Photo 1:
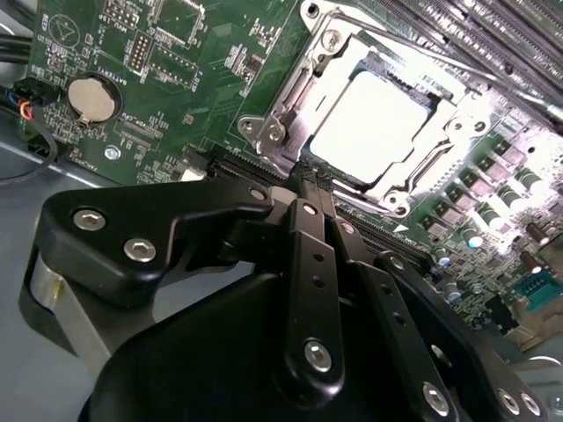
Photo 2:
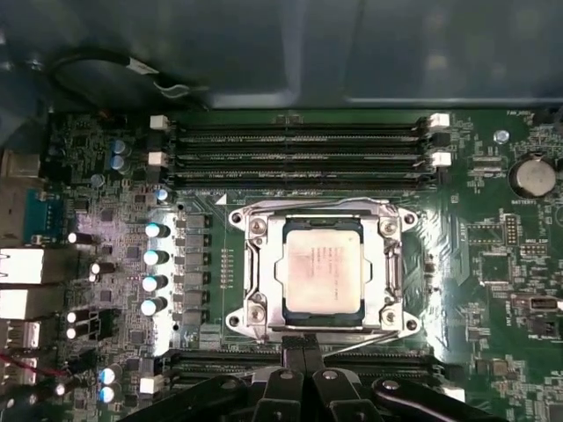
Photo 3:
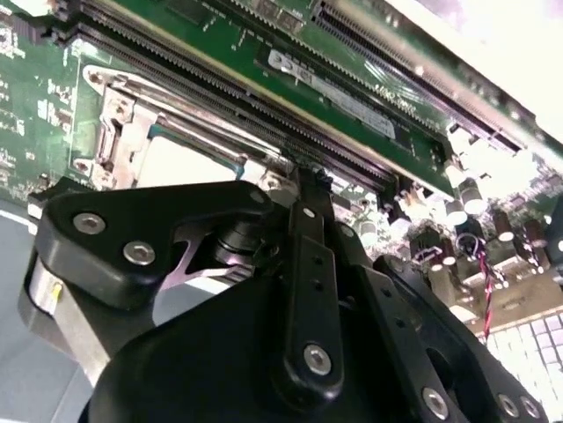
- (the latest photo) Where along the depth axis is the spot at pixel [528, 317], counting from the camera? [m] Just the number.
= 0.159
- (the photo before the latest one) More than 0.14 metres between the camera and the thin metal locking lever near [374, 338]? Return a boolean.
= true
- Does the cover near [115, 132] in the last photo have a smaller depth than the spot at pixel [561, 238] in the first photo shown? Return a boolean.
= true
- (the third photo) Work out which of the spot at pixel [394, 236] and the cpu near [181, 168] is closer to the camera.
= cpu near [181, 168]
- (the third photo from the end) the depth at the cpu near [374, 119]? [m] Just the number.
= 0.154
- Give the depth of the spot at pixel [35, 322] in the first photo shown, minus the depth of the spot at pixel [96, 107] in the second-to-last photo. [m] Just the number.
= -0.105
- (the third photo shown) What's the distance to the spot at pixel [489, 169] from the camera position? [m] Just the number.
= 0.143
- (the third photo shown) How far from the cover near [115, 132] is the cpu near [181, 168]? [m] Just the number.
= 0.031
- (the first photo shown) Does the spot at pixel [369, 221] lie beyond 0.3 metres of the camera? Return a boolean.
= false
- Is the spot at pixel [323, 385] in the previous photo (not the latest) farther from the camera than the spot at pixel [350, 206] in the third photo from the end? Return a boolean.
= false
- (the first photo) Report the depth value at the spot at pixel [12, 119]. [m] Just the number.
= 0.175
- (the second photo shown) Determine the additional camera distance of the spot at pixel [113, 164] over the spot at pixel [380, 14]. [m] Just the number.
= 0.070
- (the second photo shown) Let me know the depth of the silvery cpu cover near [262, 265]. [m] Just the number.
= 0.185
